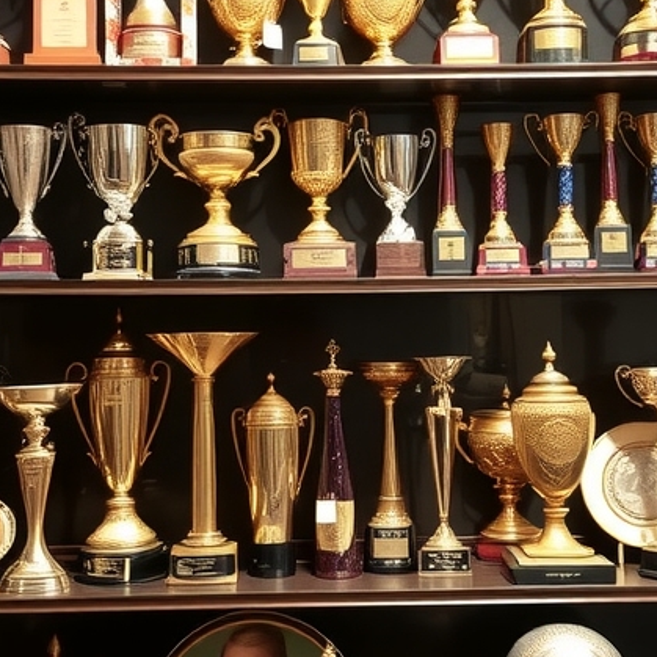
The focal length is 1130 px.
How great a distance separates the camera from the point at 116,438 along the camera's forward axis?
2.15 m

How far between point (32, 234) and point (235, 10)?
0.58m

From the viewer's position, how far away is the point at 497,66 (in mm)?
2051

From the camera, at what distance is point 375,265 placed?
2193 mm

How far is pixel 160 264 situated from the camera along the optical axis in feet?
7.62

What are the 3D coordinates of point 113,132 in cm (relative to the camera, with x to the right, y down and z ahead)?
(-41, -37, 211)

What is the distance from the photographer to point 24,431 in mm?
2133

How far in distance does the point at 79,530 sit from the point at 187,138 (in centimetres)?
83

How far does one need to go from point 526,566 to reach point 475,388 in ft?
1.30

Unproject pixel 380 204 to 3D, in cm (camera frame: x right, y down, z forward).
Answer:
(11, -26, 233)

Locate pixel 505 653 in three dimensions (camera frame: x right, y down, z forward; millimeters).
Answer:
(357, 652, 2315)

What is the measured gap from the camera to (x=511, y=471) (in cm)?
220

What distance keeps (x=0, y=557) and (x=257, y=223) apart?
82 centimetres

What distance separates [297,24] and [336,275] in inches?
24.1

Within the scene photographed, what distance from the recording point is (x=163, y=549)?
2.20 metres

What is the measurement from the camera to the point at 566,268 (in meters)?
2.12

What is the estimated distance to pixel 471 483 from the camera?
7.64 feet

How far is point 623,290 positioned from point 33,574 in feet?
4.00
